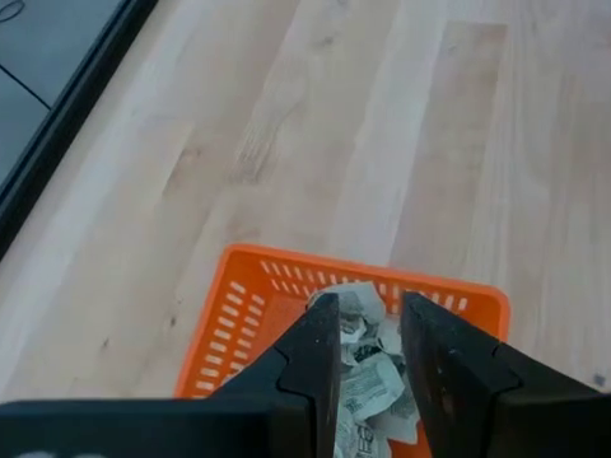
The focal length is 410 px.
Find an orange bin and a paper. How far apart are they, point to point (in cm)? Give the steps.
Orange bin: at (269, 279), depth ≈ 25.6 cm
Paper: at (371, 389), depth ≈ 21.8 cm
Difference in the image plane ≈ 8.0 cm
Depth difference = 25.6 − 21.8 = 3.8 cm
Distance = √(difference in the image plane² + depth difference²) = √(8.0² + 3.8²) = 8.9 cm
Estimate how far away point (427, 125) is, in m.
0.31
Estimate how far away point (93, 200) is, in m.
0.34
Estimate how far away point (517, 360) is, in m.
0.07
